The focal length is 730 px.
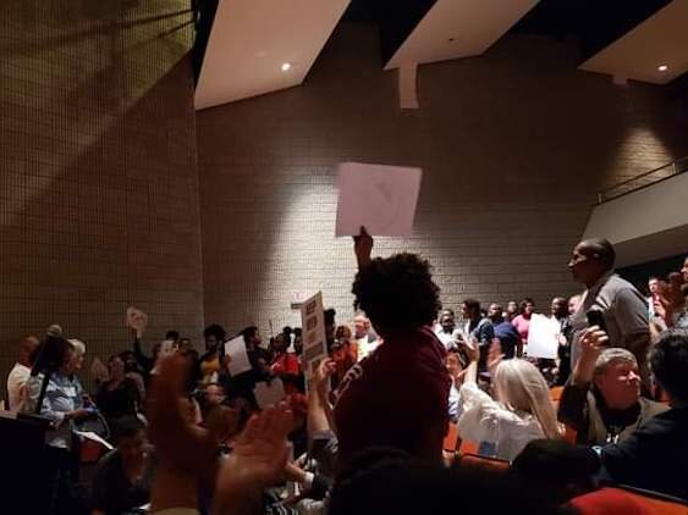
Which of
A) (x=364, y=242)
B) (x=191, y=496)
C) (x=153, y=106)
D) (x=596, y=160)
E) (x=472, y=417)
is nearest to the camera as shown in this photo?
(x=191, y=496)

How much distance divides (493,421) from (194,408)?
5.93 ft

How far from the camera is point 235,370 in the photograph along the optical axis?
6.50m

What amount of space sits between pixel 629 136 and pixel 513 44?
120 inches

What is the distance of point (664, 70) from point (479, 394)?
1384cm

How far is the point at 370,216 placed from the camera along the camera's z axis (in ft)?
9.68

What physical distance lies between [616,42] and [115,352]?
10673 millimetres

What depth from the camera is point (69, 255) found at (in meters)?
8.87

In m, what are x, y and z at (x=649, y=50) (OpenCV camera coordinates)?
(5.89, -3.99, 14.09)

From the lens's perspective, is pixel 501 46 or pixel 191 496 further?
pixel 501 46

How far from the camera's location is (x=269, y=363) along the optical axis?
9168 millimetres

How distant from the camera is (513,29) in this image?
14.9m

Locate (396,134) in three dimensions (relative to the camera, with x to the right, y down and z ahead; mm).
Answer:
(991, -2316, 13762)

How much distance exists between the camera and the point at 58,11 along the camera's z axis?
915 centimetres

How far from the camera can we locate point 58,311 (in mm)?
8658

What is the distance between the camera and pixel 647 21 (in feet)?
41.9

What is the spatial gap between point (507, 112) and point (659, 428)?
1294 centimetres

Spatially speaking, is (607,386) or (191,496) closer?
(191,496)

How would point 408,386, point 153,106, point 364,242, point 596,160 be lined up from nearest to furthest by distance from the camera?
1. point 408,386
2. point 364,242
3. point 153,106
4. point 596,160

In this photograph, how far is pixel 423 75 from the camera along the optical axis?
14225 millimetres

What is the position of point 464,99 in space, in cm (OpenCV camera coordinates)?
(237, -311, 1433)

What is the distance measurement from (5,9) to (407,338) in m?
8.27
